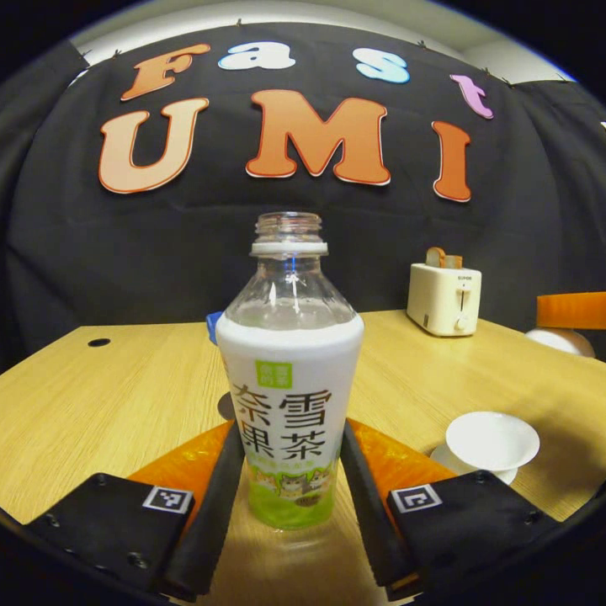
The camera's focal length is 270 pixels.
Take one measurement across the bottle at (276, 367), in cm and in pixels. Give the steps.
Real span: about 4.9 cm
Edge pixels: (223, 358), (352, 380)
Apparent span = sqrt((352 - 223)^2 + (380 - 358)^2) = 131 px
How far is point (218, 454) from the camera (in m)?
0.099
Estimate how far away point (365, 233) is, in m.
0.637
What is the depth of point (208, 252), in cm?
59.6
